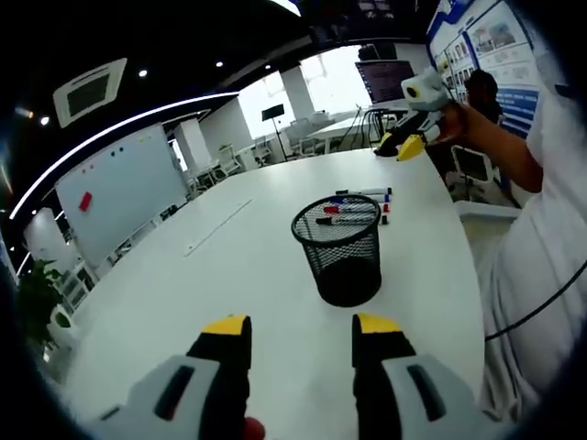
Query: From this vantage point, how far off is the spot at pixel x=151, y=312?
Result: 10.7 inches
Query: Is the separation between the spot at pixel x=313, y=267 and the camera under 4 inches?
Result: no
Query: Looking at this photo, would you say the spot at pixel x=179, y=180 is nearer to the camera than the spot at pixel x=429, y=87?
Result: no
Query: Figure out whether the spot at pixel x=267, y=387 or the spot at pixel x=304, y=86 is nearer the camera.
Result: the spot at pixel x=267, y=387
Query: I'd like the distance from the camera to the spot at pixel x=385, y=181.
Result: 17.7 inches
